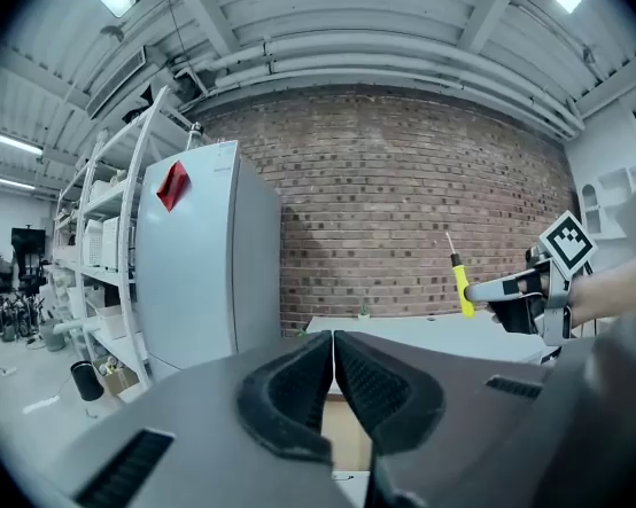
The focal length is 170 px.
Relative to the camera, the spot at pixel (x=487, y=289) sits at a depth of 17.0 cm.
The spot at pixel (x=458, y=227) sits 93.7 cm from the camera.
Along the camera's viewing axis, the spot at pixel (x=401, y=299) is 99.2 cm out.
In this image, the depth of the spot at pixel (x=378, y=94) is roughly 100.3 cm.
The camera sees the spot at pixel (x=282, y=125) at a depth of 110.0 cm.
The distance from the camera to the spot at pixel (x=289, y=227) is 108.4 cm.
